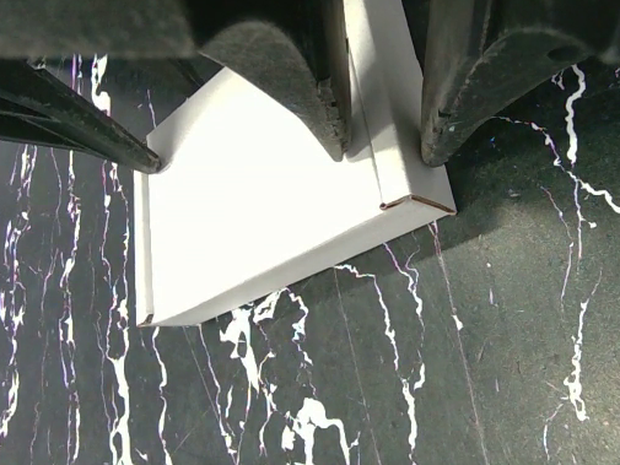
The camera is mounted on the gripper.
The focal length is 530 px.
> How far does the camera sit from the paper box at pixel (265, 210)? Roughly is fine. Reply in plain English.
From where the picture was taken, the paper box at pixel (265, 210) is about 17 centimetres away.
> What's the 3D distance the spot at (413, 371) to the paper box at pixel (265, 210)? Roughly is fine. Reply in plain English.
A string stretched from the spot at (413, 371) to the paper box at pixel (265, 210) would measure 7 centimetres.
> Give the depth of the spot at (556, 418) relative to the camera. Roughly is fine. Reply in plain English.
The distance from the camera to the spot at (556, 418) is 12 centimetres.
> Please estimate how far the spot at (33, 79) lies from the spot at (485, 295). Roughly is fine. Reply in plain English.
Between the spot at (33, 79) and the spot at (485, 295), the distance is 15 centimetres.
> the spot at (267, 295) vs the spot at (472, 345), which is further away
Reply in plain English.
In this photo, of the spot at (267, 295) and the spot at (472, 345), the more distant one is the spot at (267, 295).
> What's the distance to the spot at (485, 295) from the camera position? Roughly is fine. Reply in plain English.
By my estimate, the spot at (485, 295) is 14 centimetres from the camera.
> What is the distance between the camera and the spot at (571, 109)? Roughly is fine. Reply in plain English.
In camera coordinates, the spot at (571, 109) has a depth of 13 centimetres.
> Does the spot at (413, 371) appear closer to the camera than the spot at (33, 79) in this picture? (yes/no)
Yes.
